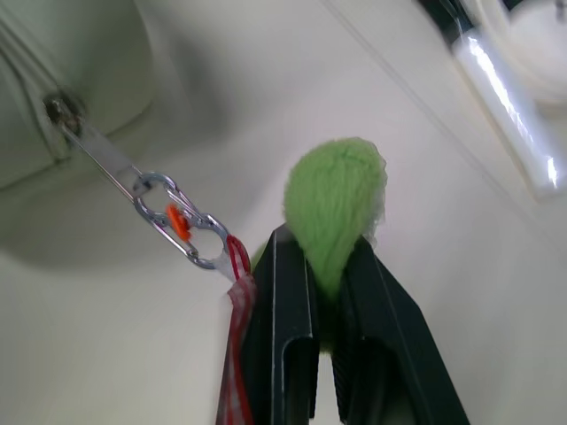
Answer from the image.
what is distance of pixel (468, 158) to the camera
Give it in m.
0.320
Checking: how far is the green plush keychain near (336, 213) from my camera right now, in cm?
7.0
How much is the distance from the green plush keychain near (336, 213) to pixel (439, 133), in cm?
29.2
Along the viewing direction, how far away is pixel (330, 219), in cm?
7.0
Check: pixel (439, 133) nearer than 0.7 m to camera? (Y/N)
Y.
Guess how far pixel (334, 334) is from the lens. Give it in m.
0.068
